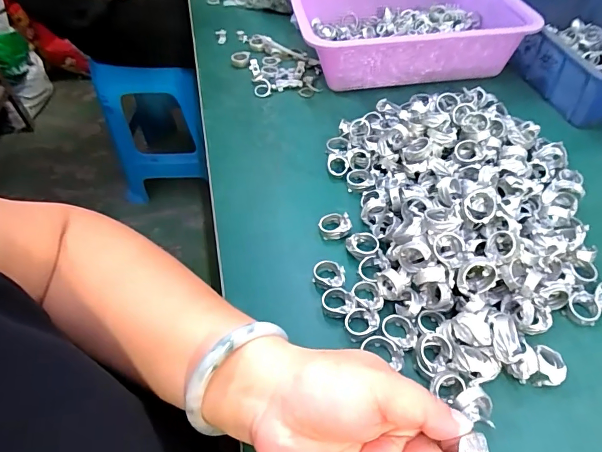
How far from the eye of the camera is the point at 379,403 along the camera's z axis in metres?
0.195

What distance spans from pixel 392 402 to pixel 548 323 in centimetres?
17.9

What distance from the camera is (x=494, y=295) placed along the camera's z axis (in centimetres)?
32.3

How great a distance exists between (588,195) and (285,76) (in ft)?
1.307

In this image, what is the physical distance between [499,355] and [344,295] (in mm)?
122

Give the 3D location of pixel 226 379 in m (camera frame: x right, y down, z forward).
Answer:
(-0.039, 0.081, 0.221)

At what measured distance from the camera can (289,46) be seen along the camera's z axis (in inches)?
24.41

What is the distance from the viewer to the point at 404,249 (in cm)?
31.6

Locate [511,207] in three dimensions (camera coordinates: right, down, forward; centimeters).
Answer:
(18.1, -1.6, 33.6)

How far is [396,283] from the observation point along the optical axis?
1.029ft

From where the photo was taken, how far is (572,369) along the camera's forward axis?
0.282 m

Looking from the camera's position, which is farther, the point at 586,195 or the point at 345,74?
the point at 345,74

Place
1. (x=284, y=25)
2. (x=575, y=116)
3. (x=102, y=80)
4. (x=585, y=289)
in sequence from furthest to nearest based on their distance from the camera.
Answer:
(x=102, y=80) → (x=284, y=25) → (x=575, y=116) → (x=585, y=289)

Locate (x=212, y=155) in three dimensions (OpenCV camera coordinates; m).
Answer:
(-0.098, -0.080, 0.469)

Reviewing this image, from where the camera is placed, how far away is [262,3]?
704 millimetres

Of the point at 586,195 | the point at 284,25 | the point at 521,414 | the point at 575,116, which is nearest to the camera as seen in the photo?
the point at 521,414

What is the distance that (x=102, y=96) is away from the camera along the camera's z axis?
120.4cm

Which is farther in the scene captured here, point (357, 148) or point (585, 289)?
point (357, 148)

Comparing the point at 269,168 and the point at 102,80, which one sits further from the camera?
the point at 102,80

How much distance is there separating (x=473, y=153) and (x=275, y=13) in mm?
476

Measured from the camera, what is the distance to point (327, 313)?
1.082 feet

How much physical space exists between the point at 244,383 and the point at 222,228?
0.670 feet

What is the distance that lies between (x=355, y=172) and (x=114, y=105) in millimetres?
1035
